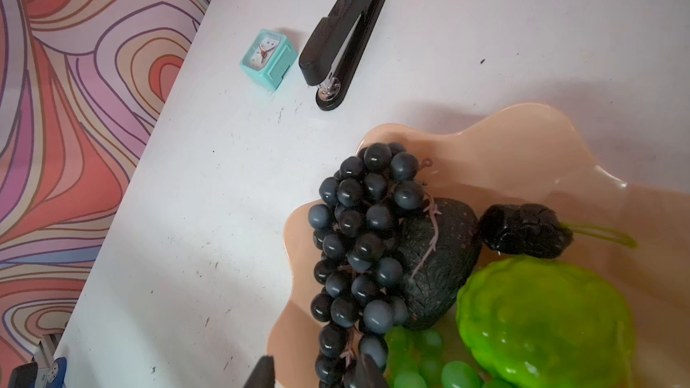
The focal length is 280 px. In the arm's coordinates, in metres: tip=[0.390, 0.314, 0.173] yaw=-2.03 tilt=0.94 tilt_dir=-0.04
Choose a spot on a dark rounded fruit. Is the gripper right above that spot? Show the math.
Dark rounded fruit: at (320, 304)
Where the gripper would land: (394, 346)
Offset right in the picture ≈ -0.041 m
Offset up in the picture ≈ 0.025 m
Picture right, in the arm's axes = (cos(yaw), sin(yaw)) = (cos(-2.03), sin(-2.03)) = (-0.443, -0.896)
Picture up, in the arm's axes = (-sin(yaw), cos(yaw)) = (0.896, -0.443)
Move = offset right × picture right + offset up × picture up = -0.041 × (-0.443, -0.896) + 0.025 × (0.896, -0.443) = (0.041, 0.026) m
Target = tip + move = (0.390, 0.314) + (0.041, 0.026) = (0.431, 0.340) m
Length of the move = √(0.041² + 0.026²) = 0.049 m
Lined up (within 0.02 m)? 0.049 ≥ 0.02, so no
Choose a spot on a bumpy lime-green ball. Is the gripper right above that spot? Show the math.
Bumpy lime-green ball: at (542, 314)
Where the gripper would land: (394, 346)
Offset right in the picture ≈ 0.079 m
Offset up in the picture ≈ 0.016 m
Picture right, in the arm's axes = (cos(yaw), sin(yaw)) = (cos(-2.03), sin(-2.03)) = (-0.443, -0.896)
Picture up, in the arm's axes = (-sin(yaw), cos(yaw)) = (0.896, -0.443)
Move = offset right × picture right + offset up × picture up = 0.079 × (-0.443, -0.896) + 0.016 × (0.896, -0.443) = (-0.021, -0.078) m
Target = tip + move = (0.390, 0.314) + (-0.021, -0.078) = (0.369, 0.236) m
Length of the move = √((-0.021)² + (-0.078)²) = 0.081 m
Lined up (within 0.02 m)? 0.081 ≥ 0.02, so no
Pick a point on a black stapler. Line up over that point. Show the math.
Black stapler: at (328, 63)
Where the gripper would land: (394, 346)
Offset right in the picture ≈ -0.038 m
Offset up in the picture ≈ 0.251 m
Picture right, in the arm's axes = (cos(yaw), sin(yaw)) = (cos(-2.03), sin(-2.03)) = (-0.443, -0.896)
Picture up, in the arm's axes = (-sin(yaw), cos(yaw)) = (0.896, -0.443)
Move = offset right × picture right + offset up × picture up = -0.038 × (-0.443, -0.896) + 0.251 × (0.896, -0.443) = (0.242, -0.077) m
Target = tip + move = (0.390, 0.314) + (0.242, -0.077) = (0.632, 0.237) m
Length of the move = √(0.242² + (-0.077)²) = 0.254 m
Already lined up (within 0.02 m)? 0.254 ≥ 0.02, so no
